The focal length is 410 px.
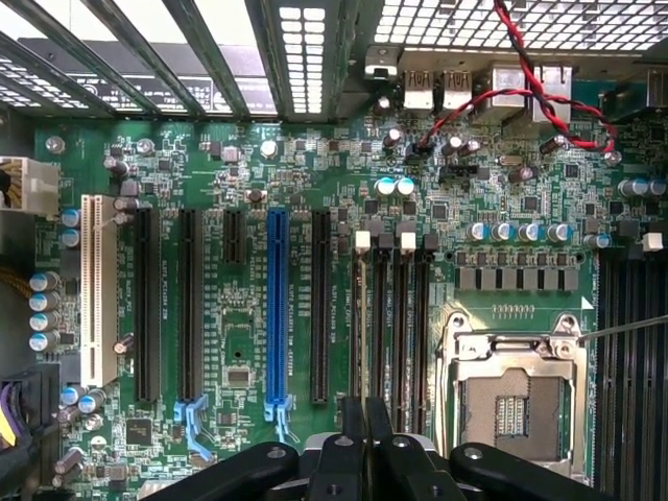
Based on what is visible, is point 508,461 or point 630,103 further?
point 630,103

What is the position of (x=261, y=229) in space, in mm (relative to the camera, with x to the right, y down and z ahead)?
(-35, -13, 198)

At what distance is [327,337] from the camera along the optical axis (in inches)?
7.85

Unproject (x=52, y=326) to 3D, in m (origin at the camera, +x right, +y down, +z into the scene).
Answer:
(-0.131, 0.033, 0.190)

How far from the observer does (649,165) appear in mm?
206

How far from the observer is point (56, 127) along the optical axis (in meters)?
0.192

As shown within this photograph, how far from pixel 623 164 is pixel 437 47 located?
0.119 meters

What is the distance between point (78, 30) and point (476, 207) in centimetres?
21.5

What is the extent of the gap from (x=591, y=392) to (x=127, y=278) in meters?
0.236

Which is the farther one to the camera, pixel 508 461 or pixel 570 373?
pixel 570 373

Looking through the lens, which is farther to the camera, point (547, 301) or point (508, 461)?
point (547, 301)

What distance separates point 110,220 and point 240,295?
0.068 meters

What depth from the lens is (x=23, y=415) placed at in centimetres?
17.1

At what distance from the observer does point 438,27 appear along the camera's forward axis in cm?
14.9

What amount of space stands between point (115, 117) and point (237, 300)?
104 mm

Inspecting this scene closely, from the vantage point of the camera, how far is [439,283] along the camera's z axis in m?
0.202

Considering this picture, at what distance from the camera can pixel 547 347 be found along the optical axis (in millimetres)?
202

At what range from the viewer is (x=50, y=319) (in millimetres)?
189

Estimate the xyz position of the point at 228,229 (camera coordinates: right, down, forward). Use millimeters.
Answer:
(-49, -12, 192)

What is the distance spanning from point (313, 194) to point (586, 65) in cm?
13.2

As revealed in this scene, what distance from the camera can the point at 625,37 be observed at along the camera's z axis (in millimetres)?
154
